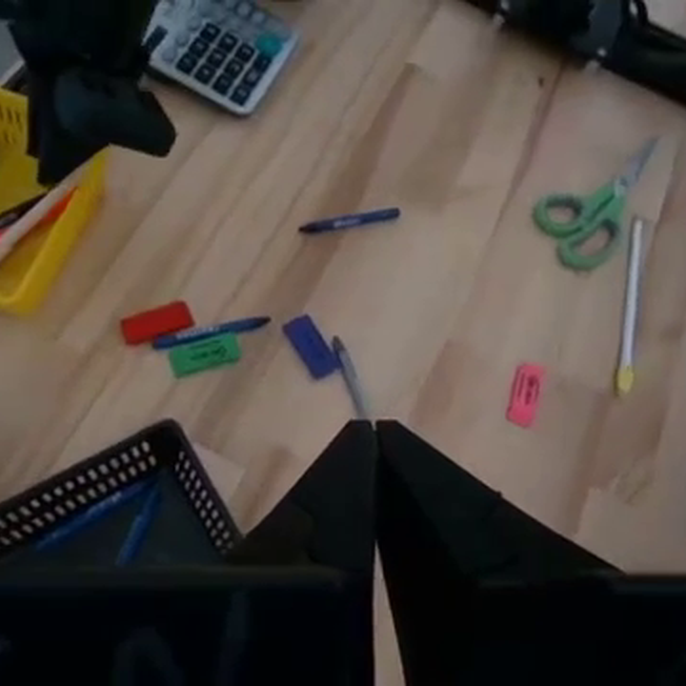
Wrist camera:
The small pink block eraser @ (526, 380), relative to the gripper: left side or right side?
Right.
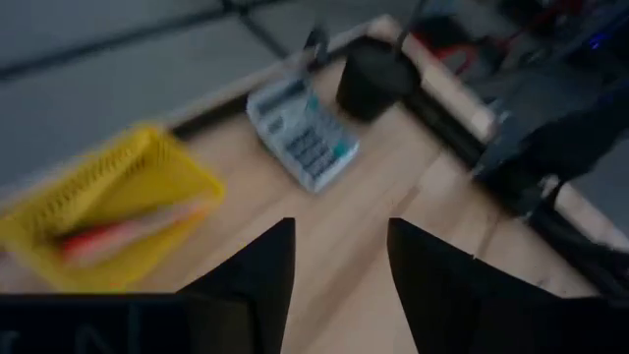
The yellow bin @ (142, 175), relative to the gripper: left side or right side?
Left.
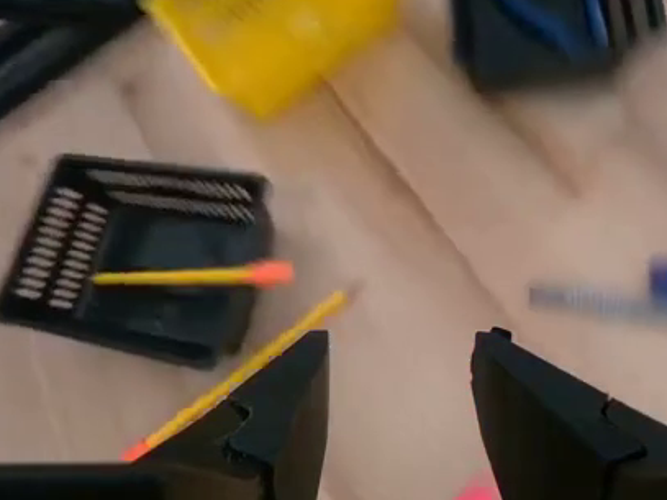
The yellow bin @ (267, 20), relative to the gripper: left side or right side?
Left.
